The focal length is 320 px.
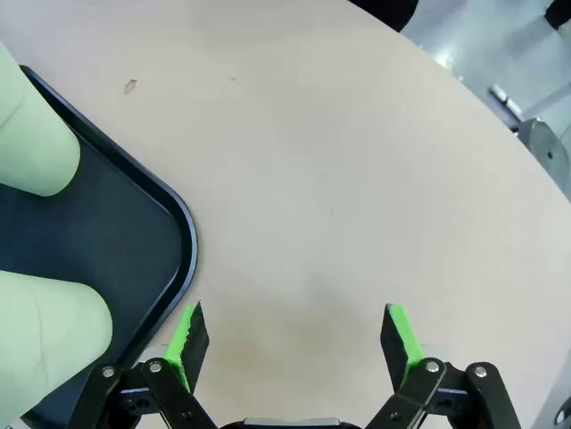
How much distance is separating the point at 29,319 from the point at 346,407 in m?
0.240

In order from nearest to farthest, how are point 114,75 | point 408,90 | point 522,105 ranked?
point 114,75
point 408,90
point 522,105

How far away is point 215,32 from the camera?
277 millimetres

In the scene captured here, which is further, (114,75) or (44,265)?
(114,75)

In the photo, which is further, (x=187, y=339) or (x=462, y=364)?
(x=462, y=364)

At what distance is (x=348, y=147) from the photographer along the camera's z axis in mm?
275

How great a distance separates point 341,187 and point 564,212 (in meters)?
0.317

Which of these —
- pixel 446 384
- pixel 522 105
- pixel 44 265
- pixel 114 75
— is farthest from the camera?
pixel 522 105

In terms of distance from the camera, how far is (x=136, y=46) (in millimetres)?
264

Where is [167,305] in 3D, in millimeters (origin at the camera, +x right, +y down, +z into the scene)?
(-90, 59, 226)

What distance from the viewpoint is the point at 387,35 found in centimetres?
30.5

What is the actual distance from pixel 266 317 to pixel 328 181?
0.122m

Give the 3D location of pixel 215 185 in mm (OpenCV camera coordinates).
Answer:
(-58, -32, 254)

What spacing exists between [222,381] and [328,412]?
92 millimetres

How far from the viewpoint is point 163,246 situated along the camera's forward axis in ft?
0.774

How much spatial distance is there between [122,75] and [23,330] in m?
0.247

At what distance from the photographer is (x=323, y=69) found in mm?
285

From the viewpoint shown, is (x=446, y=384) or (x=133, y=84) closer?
(x=446, y=384)

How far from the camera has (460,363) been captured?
258 millimetres

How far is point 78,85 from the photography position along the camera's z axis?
0.251 metres

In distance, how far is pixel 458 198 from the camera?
0.283 meters

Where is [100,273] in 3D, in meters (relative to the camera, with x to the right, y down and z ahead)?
(-0.150, 0.038, 0.227)

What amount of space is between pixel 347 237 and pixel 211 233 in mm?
110
